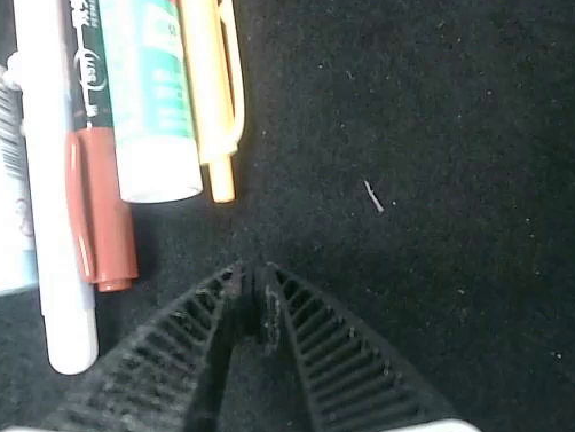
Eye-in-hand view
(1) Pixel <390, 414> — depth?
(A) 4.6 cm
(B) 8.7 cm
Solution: B
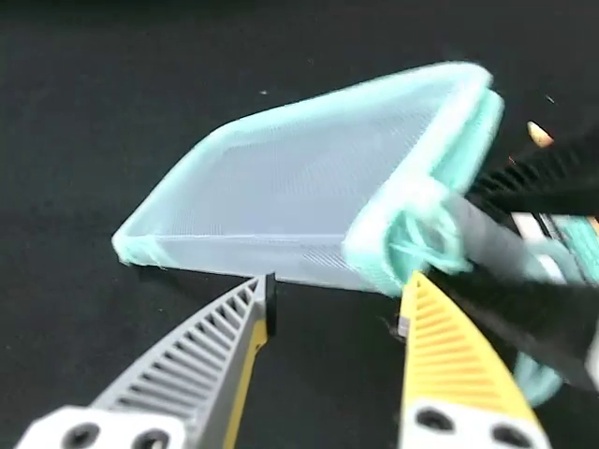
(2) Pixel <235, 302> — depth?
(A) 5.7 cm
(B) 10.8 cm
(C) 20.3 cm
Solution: B
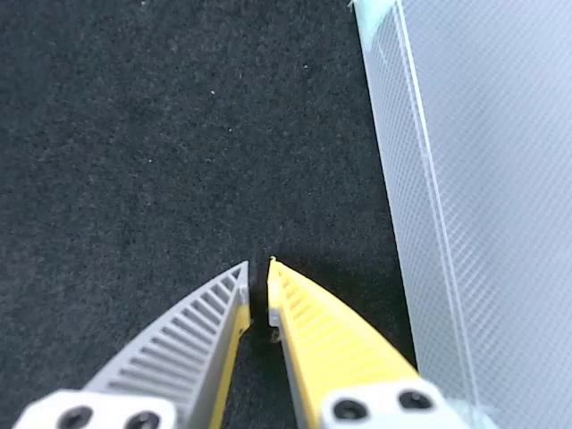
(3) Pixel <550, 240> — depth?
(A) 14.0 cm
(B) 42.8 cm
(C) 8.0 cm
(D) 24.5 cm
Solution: A
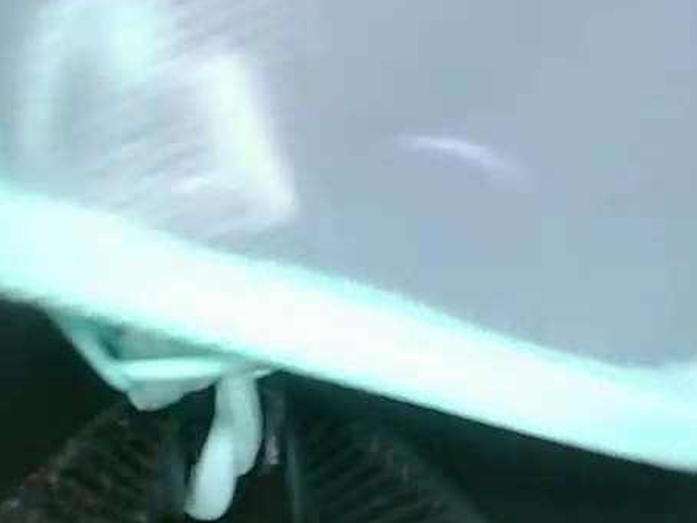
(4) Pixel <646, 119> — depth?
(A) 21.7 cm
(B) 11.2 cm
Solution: B
